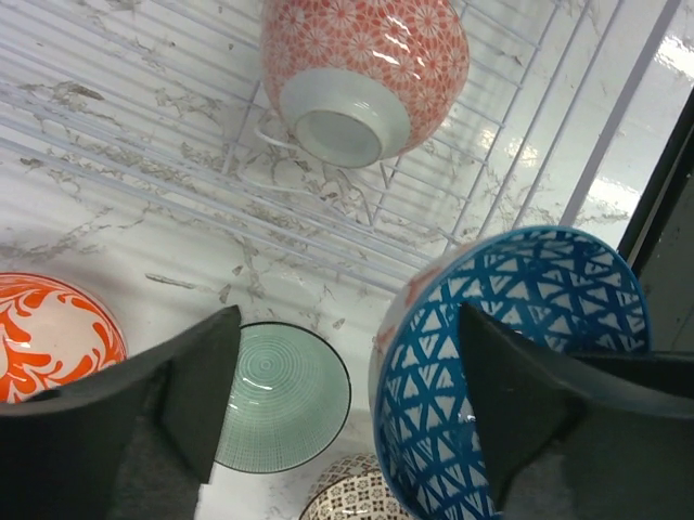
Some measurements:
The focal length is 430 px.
Should the TCP slide left or right to align with the orange floral bowl at pixel (59, 335)? Answer: left
What's the depth of the dish rack at pixel (133, 96) in this frame? Answer: ~0.281 meters
hmm, the green ribbed bowl at pixel (290, 400)... left of my hand or right? Answer: left
What advance is still needed to bring the fingertips level with the green ribbed bowl at pixel (290, 400)? Answer: ~0.047 meters
At what distance from the camera does the orange floral bowl at pixel (59, 335) appear? Answer: ~0.292 meters
